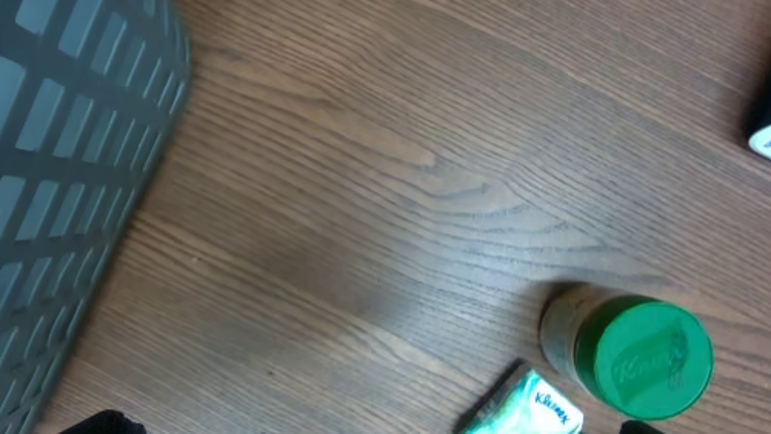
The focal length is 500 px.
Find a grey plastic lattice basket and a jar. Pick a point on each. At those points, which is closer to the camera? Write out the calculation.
Grey plastic lattice basket: pixel (34, 74), depth ≈ 16.1 cm
Jar: pixel (625, 342), depth ≈ 26.3 cm
Compare the depths: 16.1 < 26.3
Answer: grey plastic lattice basket
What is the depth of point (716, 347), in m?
0.351
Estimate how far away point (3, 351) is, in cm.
22.7
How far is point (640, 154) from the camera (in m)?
0.340
